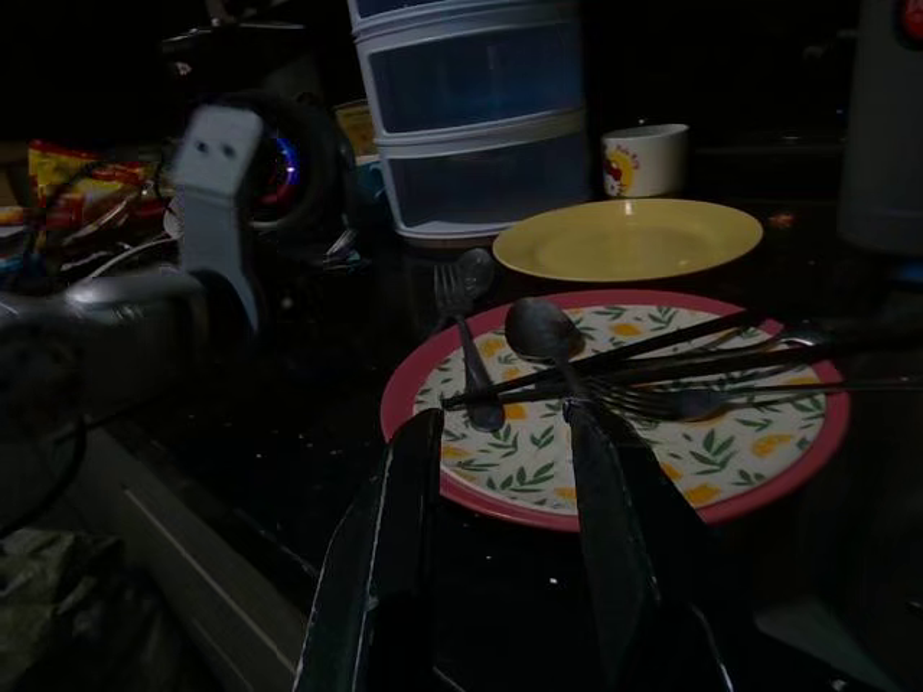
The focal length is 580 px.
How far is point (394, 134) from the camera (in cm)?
54.9
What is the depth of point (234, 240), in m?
0.33
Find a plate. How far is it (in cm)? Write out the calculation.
Position in the image: (620, 238)
Opposite edges: (496, 240), (759, 240)
Span in pixels = 759 − 496 = 263 px
Actual span ≈ 21.1 cm
Depth = focal length × actual span ÷ span in pixels = 580 × 21.1 ÷ 263 = 46.5 cm
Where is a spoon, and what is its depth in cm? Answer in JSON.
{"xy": [542, 332], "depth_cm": 33.4}
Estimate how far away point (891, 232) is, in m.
0.39
